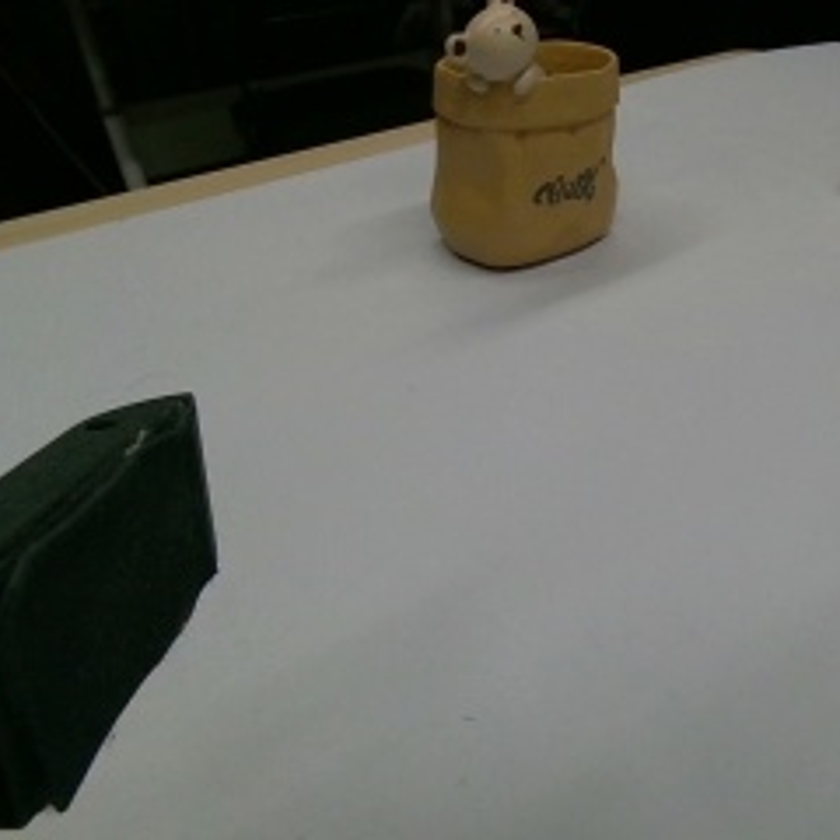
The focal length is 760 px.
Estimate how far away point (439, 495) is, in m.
0.219
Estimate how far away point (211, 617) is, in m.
0.186
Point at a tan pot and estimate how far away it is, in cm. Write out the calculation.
Location: (523, 162)
Edge pixels: (435, 134), (614, 134)
Size in pixels = 614 − 435 = 179 px
Physical size ≈ 7.5 cm
Depth = focal length × physical size / size in pixels = 760 × 7.5 / 179 = 31.8 cm
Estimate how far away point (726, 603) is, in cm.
18.6
